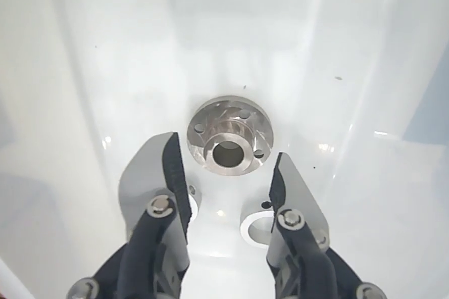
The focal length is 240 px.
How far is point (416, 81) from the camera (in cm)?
13.2
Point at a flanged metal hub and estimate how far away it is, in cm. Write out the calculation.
Position in the image: (230, 138)
Endpoints: (186, 136), (273, 136)
Size in pixels = 273 - 186 = 87 px
Actual size: about 5.4 cm
Distance from the camera = focal length * actual size / size in pixels = 240 * 5.4 / 87 = 14.9 cm
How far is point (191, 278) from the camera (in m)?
0.266
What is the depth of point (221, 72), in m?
0.141
